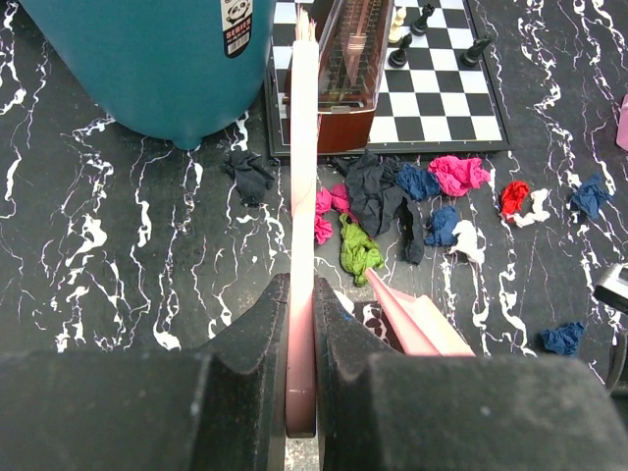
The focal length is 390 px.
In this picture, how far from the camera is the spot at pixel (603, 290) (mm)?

310 mm

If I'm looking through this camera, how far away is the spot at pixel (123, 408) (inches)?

1.2 in

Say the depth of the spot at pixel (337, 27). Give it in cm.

31.5 cm

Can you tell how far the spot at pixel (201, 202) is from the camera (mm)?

436 mm

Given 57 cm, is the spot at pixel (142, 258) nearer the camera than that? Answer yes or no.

Yes

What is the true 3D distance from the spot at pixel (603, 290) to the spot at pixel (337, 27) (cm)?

30.7 cm

